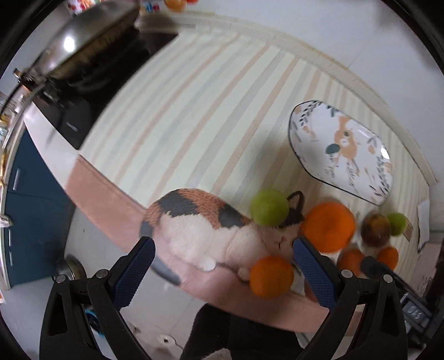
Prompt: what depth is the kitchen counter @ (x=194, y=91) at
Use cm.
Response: About 28.6 centimeters.

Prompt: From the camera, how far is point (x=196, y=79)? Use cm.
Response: About 29.1 centimeters.

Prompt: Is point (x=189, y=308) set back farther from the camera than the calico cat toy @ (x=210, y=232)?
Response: Yes.

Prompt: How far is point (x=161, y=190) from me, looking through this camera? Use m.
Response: About 0.260 meters.

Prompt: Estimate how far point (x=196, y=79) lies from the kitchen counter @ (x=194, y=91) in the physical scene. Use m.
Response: About 0.036 meters.

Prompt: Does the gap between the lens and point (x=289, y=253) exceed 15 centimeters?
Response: Yes.

